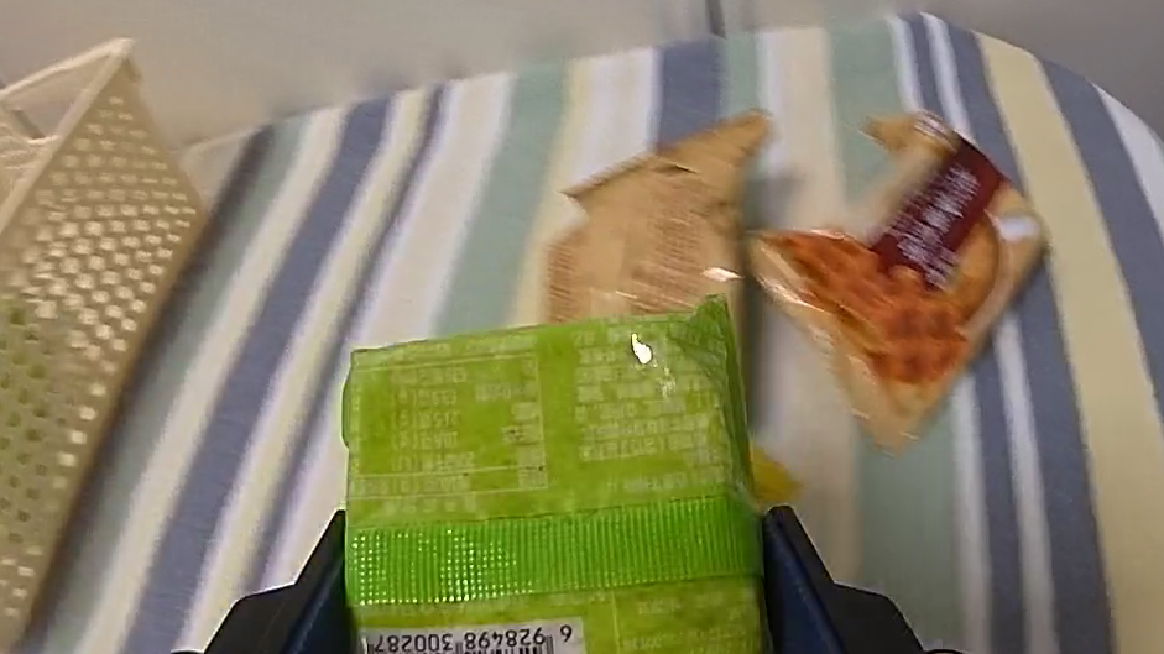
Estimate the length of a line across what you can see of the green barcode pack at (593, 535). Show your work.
Physical size ≈ 6.3 cm
Edge pixels: (347, 568), (758, 514)
Size in pixels = √((758 - 347)² + (568 - 514)²) = 415 px
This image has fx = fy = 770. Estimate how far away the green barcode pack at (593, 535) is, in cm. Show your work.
Distance from the camera = focal length · physical size / size in pixels = 770 · 6.3 / 415 = 11.7 cm
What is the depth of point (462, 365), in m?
0.12
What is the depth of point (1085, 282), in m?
0.24
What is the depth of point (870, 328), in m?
0.23
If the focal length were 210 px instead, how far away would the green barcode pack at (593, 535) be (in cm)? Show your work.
Distance from the camera = focal length · physical size / size in pixels = 210 · 6.3 / 415 = 3.2 cm
